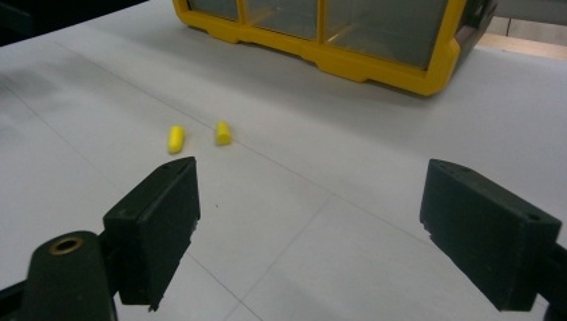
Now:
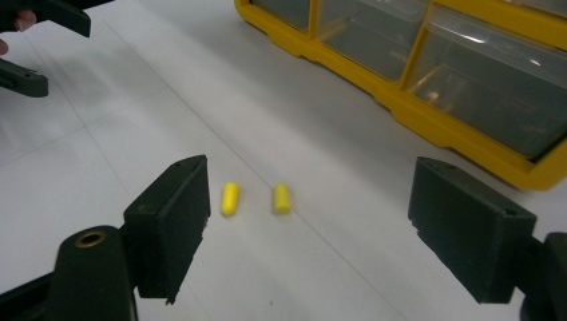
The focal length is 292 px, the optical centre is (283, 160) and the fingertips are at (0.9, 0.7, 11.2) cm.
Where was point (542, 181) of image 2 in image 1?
[436, 81]
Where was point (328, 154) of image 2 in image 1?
[265, 101]
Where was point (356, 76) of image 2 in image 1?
[284, 44]
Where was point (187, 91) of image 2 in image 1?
[135, 78]
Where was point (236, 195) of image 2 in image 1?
[181, 137]
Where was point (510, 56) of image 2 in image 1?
out of view
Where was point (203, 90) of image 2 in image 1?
[150, 75]
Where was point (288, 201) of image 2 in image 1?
[229, 132]
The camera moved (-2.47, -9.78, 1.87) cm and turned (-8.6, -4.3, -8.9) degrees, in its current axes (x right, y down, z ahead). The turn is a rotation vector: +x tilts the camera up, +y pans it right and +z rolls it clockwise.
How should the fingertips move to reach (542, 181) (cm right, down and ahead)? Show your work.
Match in image 1: (436, 81)
Lens distortion: small
With the camera's turn undone = (436, 81) rotated by (8.6, 4.3, 8.9) degrees = (489, 56)
Shift in y = 56 − 181 = -125 px
Pixels from centre = 56 − 160 = -104 px
Depth = (focal length × move down − pixels from centre × move ahead) ÷ shift = (292 × (-9.78) − (-104) × 1.87) ÷ (-125) = (-2855.76 − (-194.48)) ÷ (-125) = -2661.28 ÷ (-125) = 21.3 cm
Right of the camera ≈ 19.1 cm
Down from the camera ≈ 1.6 cm
From the fingertips = (right, down, depth) − fingertips = (19.1, 1.6, 21.3) − (0.9, 0.7, 11.2) = (18.2, 0.9, 10.1) cm
Between the fingers? no
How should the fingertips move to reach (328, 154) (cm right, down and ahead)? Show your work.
Match in image 1: (265, 101)
Lens distortion: small
With the camera's turn undone = (265, 101) rotated by (8.6, 4.3, 8.9) degrees = (300, 53)
Shift in y = 53 − 154 = -101 px
Pixels from centre = 53 − 160 = -107 px
Depth = (focal length × move down − pixels from centre × move ahead) ÷ shift = (292 × (-9.78) − (-107) × 1.87) ÷ (-101) = (-2855.76 − (-200.09)) ÷ (-101) = -2655.67 ÷ (-101) = 26.3 cm
Right of the camera = (x − centre x) × depth ÷ focal length = (328 − 283) × 26.3 ÷ 292 = 4.1 cm
Down from the camera = (y − centre y) × depth ÷ focal length = (154 − 160) × 26.3 ÷ 292 = -0.5 cm
From the fingertips = (right, down, depth) − fingertips = (4.1, -0.5, 26.3) − (0.9, 0.7, 11.2) = (3.2, -1.2, 15.1) cm
Between the fingers? no
